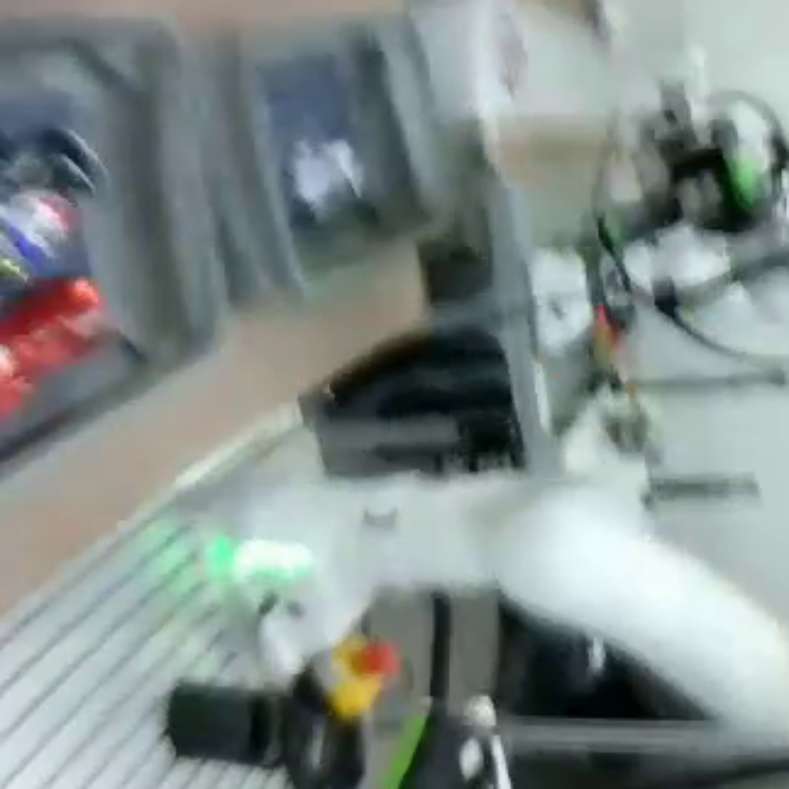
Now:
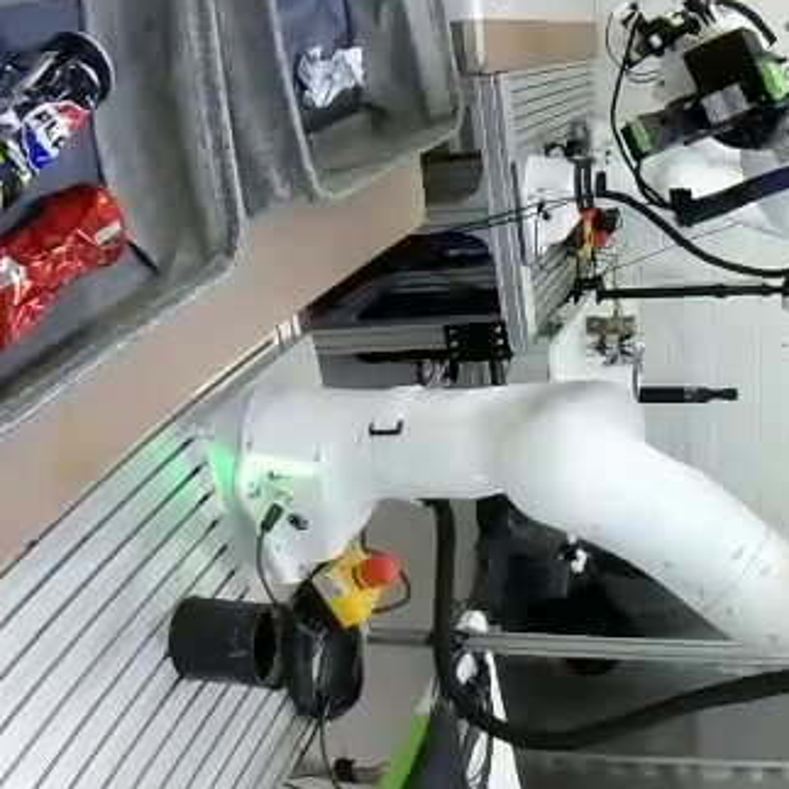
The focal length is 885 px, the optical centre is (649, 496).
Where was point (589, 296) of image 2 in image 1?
[604, 391]
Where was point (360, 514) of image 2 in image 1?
[357, 601]
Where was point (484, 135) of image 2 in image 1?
[493, 233]
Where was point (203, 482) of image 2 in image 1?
[200, 568]
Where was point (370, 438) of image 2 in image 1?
[365, 525]
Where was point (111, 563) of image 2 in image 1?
[108, 642]
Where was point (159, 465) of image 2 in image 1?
[156, 550]
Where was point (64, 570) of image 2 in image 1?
[61, 647]
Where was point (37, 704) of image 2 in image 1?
[32, 775]
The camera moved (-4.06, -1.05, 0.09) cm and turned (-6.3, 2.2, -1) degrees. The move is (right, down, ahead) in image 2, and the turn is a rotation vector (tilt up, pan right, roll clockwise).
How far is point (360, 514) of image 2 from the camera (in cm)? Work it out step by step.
Same point in image 1: (357, 601)
Lens distortion: too large to triangulate
Depth by eye ≈ 87.4 cm
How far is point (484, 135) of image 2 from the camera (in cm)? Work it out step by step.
Same point in image 1: (493, 233)
Lens distortion: too large to triangulate
Depth by eye ≈ 174.6 cm
